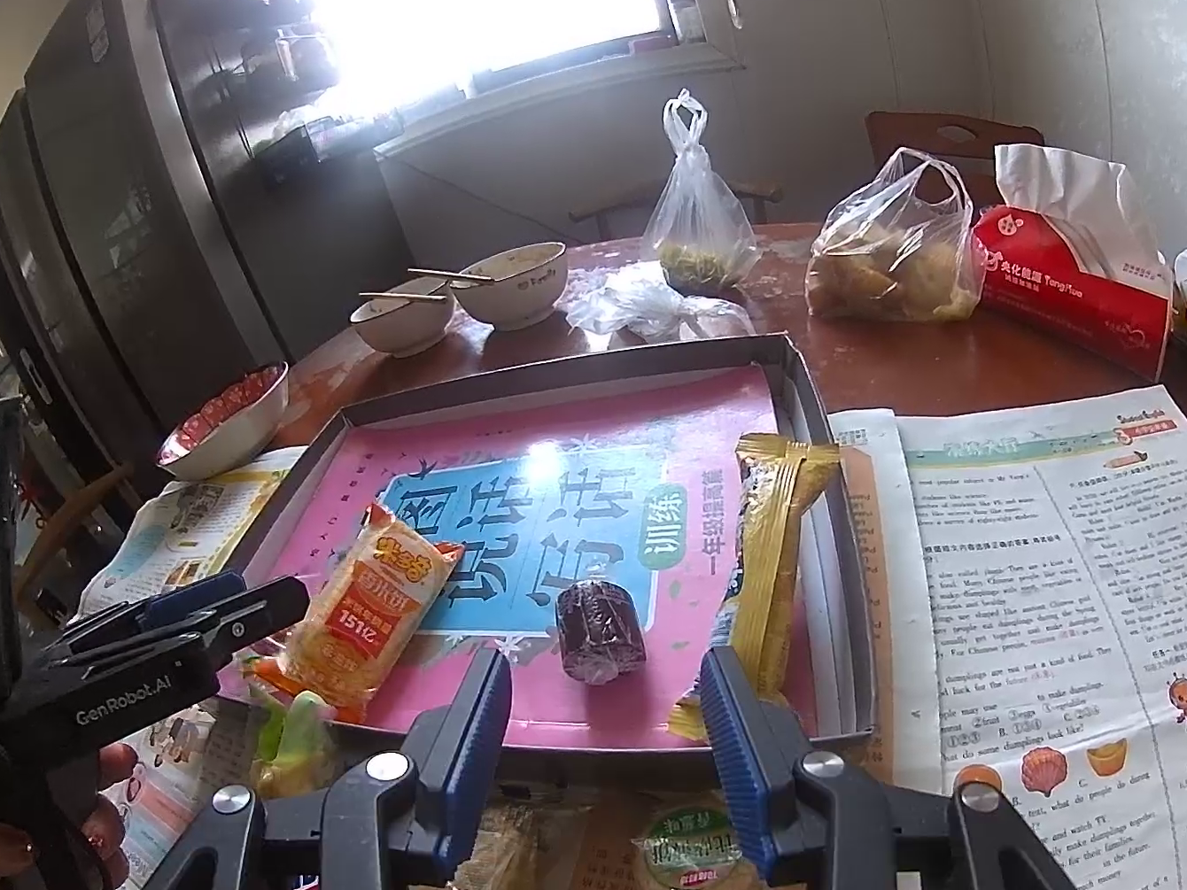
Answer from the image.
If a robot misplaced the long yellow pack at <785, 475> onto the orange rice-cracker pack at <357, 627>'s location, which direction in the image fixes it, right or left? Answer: right
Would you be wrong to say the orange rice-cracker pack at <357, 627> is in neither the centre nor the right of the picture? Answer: no
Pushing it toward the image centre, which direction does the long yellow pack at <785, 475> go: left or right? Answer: left
